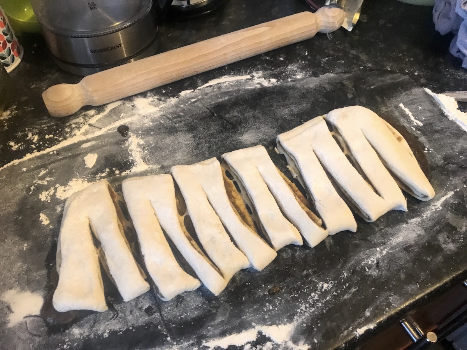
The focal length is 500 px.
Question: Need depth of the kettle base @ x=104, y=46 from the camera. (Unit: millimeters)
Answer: 644mm from the camera.

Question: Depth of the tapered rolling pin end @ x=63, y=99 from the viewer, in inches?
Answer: Estimated at 25in.

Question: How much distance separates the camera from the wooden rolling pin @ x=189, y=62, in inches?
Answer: It's roughly 26in from the lens.

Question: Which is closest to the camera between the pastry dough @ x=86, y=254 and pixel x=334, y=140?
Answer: Closer: the pastry dough @ x=86, y=254

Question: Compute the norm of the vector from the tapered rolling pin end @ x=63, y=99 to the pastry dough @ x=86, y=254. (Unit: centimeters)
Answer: 21cm or so.

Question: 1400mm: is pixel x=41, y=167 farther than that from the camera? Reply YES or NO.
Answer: NO.

